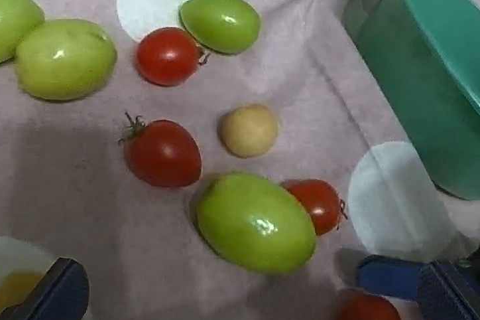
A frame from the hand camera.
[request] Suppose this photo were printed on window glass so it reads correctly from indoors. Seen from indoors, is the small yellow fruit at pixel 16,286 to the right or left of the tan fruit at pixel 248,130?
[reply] left
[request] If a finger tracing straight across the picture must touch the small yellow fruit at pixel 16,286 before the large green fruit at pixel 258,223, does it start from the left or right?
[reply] left
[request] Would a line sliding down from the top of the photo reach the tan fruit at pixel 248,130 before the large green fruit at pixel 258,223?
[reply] yes
